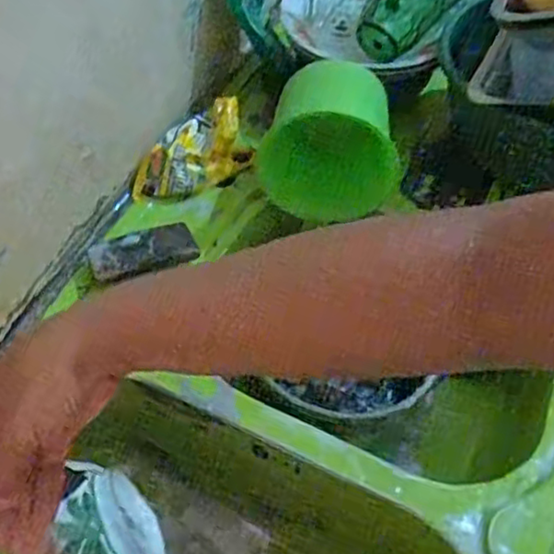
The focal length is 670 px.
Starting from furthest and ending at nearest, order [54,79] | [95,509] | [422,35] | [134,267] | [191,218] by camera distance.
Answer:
[422,35] > [191,218] > [134,267] > [54,79] > [95,509]

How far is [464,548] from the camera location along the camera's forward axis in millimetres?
543

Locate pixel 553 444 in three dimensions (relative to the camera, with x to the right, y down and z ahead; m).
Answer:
(0.218, 0.133, 0.588)

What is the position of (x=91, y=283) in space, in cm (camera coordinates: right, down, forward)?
(-18.0, 0.7, 63.4)

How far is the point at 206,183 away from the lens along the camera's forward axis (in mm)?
720

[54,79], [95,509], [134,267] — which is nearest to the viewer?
[95,509]

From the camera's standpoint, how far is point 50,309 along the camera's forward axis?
627 mm

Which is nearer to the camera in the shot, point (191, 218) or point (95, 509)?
point (95, 509)

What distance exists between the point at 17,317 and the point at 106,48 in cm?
26.5

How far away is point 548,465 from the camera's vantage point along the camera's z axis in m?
0.587

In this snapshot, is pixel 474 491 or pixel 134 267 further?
pixel 134 267

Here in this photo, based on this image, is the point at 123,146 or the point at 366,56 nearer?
the point at 123,146

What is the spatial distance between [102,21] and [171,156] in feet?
0.550

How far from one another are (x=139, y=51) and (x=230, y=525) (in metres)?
0.481

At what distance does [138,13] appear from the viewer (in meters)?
0.631

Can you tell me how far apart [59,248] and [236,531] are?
1.063ft

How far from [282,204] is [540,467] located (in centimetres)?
34.1

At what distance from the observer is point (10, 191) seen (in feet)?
1.702

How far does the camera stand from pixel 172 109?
76.7cm

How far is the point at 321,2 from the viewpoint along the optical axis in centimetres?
82.6

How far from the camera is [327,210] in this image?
733mm

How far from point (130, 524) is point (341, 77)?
0.507 m

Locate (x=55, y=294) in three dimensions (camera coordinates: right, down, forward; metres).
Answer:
(-0.215, 0.017, 0.630)
